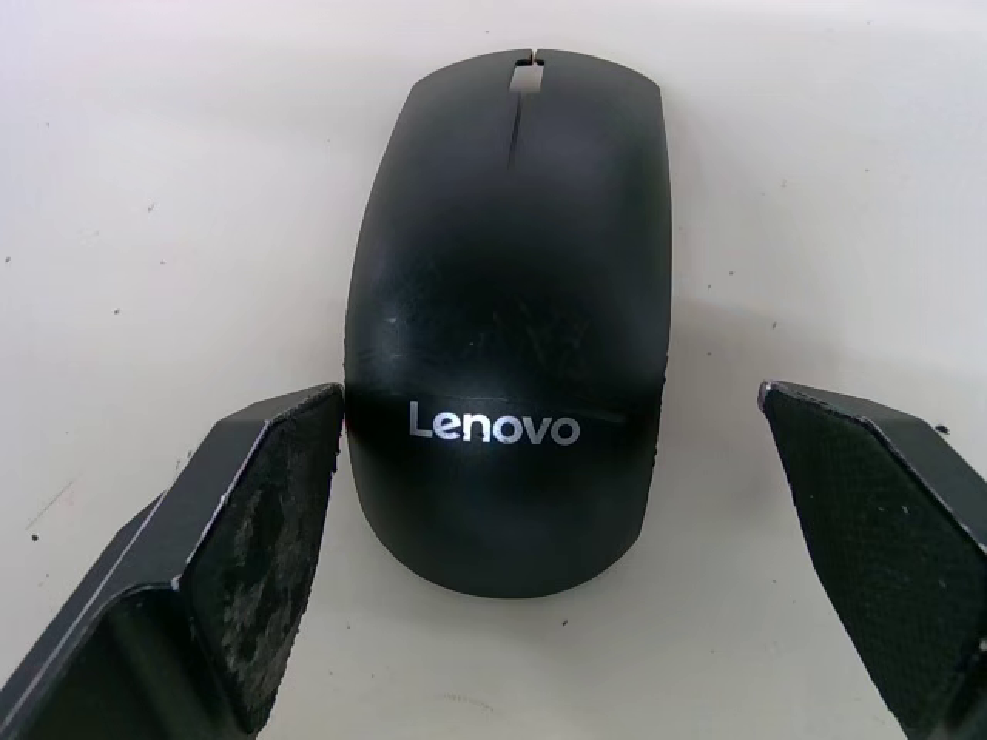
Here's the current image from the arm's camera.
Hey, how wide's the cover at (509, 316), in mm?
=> 54
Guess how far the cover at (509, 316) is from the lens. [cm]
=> 9.2
